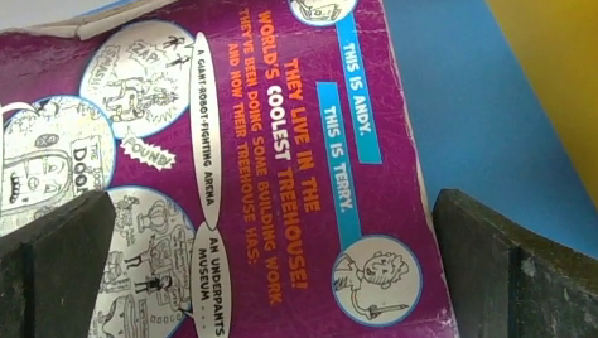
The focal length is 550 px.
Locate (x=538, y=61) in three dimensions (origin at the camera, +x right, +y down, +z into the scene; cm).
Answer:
(8.4, -3.8, 19.0)

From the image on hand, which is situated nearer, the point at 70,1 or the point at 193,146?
the point at 193,146

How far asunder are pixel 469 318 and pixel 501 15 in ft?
0.45

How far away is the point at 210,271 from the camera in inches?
6.01

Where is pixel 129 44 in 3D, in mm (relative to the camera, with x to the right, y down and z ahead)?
(-58, -43, 185)

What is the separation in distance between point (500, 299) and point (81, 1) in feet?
1.23

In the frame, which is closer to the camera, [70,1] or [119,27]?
[119,27]

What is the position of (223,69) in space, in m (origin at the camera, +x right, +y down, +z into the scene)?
(-0.024, -0.032, 0.173)

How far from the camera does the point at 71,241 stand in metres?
0.12

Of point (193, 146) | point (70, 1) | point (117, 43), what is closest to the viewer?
point (193, 146)

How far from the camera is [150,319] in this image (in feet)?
0.50

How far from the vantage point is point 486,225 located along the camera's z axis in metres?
0.11

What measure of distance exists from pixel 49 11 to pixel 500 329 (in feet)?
1.29

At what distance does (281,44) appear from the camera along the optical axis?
17.2 cm

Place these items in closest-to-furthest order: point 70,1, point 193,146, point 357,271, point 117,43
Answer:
point 357,271
point 193,146
point 117,43
point 70,1

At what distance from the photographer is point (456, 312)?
133 millimetres

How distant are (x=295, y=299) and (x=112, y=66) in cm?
10.1

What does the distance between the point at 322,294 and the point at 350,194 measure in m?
0.03

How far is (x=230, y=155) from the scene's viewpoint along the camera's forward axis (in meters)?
0.16

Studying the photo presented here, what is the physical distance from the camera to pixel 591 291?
79 millimetres

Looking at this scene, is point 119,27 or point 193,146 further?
point 119,27

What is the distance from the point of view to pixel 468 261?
0.12 meters

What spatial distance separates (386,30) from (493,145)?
6.4cm
